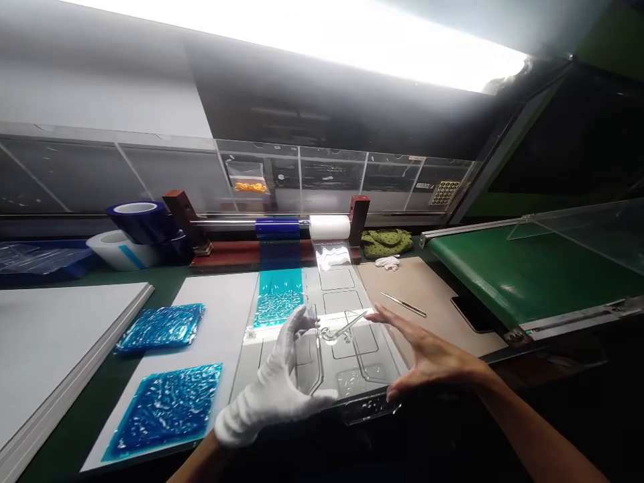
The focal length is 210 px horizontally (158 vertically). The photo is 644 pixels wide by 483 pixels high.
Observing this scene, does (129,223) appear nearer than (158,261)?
Yes

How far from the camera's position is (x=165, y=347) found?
557 mm

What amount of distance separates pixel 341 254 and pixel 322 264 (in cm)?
8.9

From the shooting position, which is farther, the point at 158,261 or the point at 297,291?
the point at 158,261

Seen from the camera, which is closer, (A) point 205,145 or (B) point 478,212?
(A) point 205,145

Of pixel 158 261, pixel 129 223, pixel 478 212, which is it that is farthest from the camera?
pixel 478 212

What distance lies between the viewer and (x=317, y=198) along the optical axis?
2.850ft

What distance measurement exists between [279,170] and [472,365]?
2.498ft

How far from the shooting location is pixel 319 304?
2.168ft

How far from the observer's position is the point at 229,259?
0.785 meters

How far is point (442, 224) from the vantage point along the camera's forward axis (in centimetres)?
93.2

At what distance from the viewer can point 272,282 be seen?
719 mm

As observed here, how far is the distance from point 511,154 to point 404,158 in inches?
21.98

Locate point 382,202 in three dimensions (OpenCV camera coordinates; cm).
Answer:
(24.8, -21.4, 82.1)

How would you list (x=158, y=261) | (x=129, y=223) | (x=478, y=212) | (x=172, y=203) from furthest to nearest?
(x=478, y=212), (x=158, y=261), (x=129, y=223), (x=172, y=203)

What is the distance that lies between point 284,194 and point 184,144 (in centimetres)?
29.9

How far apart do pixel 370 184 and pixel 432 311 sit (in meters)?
0.620

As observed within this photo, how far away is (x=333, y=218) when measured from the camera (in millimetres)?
737

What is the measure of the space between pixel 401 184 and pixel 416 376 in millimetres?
773

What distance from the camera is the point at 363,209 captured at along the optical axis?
681 mm

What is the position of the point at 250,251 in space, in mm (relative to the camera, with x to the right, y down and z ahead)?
(-251, 47, 818)

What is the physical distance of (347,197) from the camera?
2.826 feet

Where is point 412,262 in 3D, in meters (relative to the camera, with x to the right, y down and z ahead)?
(0.378, 0.115, 0.823)
